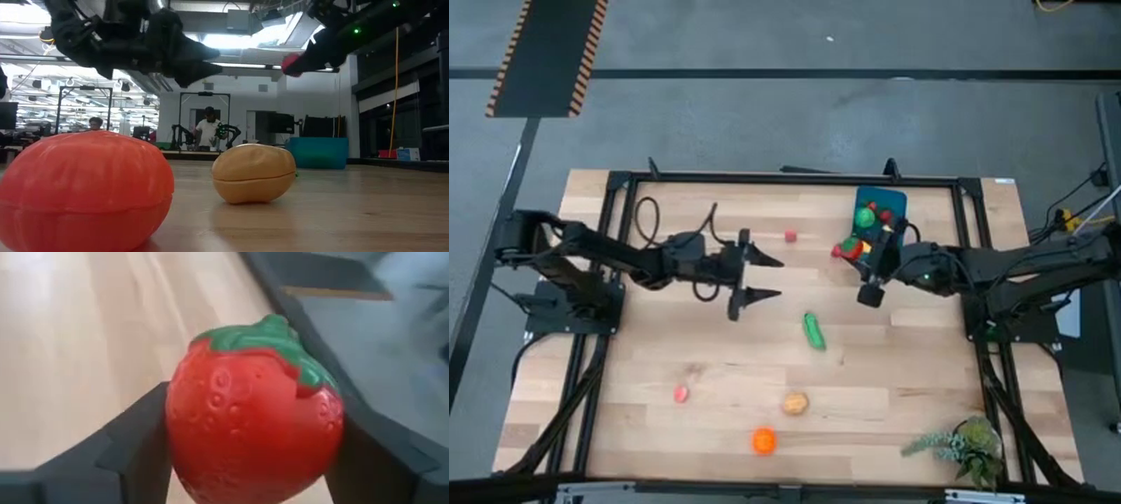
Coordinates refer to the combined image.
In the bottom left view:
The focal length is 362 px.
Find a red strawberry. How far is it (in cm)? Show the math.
Position in the image: (252, 426)
Edge pixels: (170, 437), (338, 394)
Apparent size = √((338 - 170)² + (437 - 394)²) = 173 px
True size ≈ 4.0 cm
Distance from the camera = focal length · true size / apparent size = 362 · 4.0 / 173 = 8.4 cm
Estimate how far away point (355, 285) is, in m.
2.73
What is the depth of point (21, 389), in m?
0.29
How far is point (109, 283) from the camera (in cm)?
41.8
